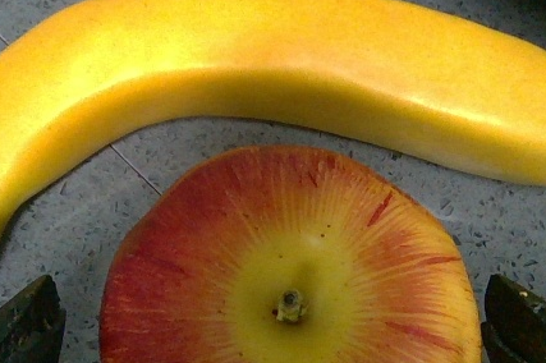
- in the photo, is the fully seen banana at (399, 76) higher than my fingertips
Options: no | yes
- yes
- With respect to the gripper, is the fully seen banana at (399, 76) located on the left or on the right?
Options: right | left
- right
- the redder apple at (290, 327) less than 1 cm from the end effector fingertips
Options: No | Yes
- No
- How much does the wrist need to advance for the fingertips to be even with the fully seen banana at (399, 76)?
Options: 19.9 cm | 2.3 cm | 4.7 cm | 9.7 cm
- 4.7 cm
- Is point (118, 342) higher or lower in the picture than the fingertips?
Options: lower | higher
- lower
